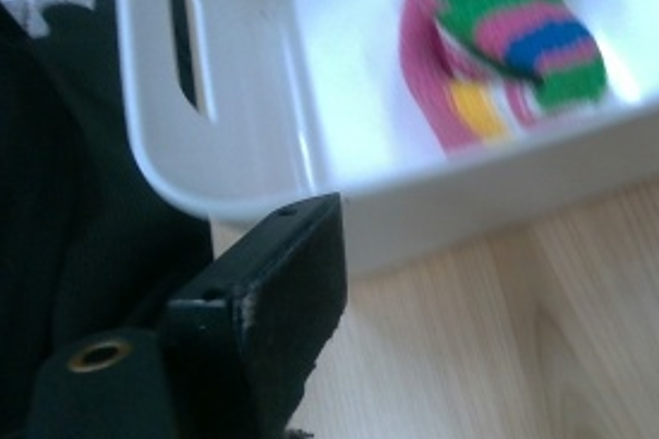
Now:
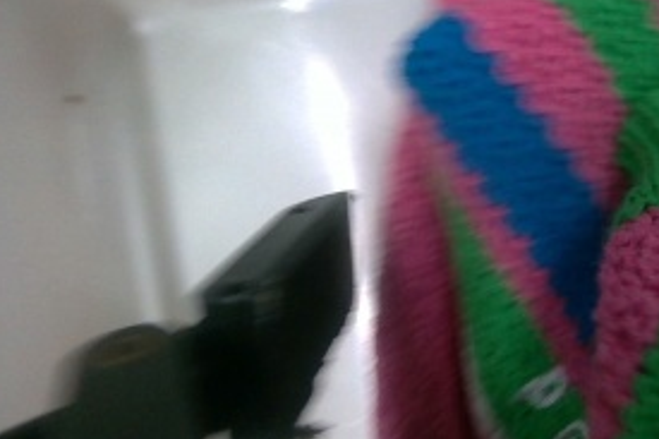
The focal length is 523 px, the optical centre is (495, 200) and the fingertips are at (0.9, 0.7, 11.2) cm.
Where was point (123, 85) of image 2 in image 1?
[284, 10]
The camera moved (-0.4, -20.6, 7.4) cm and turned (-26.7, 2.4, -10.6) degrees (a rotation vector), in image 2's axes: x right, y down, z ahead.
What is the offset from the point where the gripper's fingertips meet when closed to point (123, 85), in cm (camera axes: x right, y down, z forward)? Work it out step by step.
In image 1: (284, 10)
Lens distortion: small
With the camera's turn undone = (284, 10) rotated by (26.7, -2.4, 10.6) degrees = (251, -426)
Disparity in y = -426 - 85 = -511 px
Pixels from centre = -426 - 200 = -626 px
Depth = (focal length * move down - pixels from centre * move ahead) / disparity = (523 * (-20.6) - (-626) * 7.4) / (-511) = (-10773.8 - (-4632.4)) / (-511) = -6141.4 / (-511) = 12.0 cm
Right of the camera = (x - centre x) * depth / focal length = (123 - 495) * 12.0 / 523 = -8.5 cm
Down from the camera = (y - centre y) * depth / focal length = (85 - 200) * 12.0 / 523 = -2.6 cm
From the fingertips = (right, down, depth) - fingertips = (-8.5, -2.6, 12.0) - (0.9, 0.7, 11.2) = (-9.4, -3.3, 0.8) cm
Between the fingers? no
